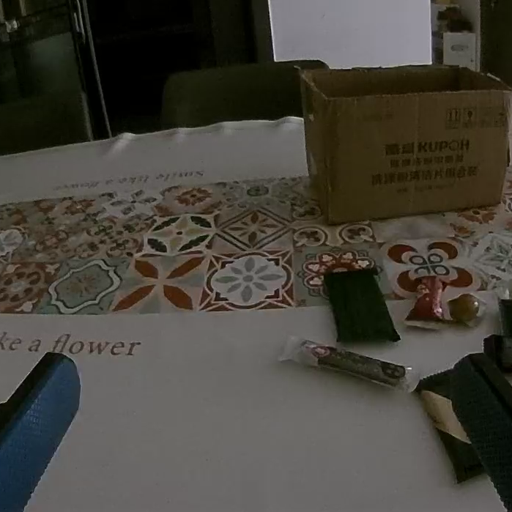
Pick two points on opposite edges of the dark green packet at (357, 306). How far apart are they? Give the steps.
True size ≈ 4.8 cm
Opposite edges: (333, 313), (385, 300)
Size in the image = √((385 − 333)² + (313 − 300)²) = 54 px
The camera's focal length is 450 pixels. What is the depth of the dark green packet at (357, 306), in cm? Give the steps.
Depth = focal length × true size / size in the image = 450 × 4.8 / 54 = 40.0 cm
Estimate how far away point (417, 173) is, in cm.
47.9
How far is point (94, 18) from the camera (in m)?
1.590
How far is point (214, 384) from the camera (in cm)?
32.7
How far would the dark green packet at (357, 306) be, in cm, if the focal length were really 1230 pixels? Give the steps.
Depth = focal length × true size / size in the image = 1230 × 4.8 / 54 = 109.3 cm
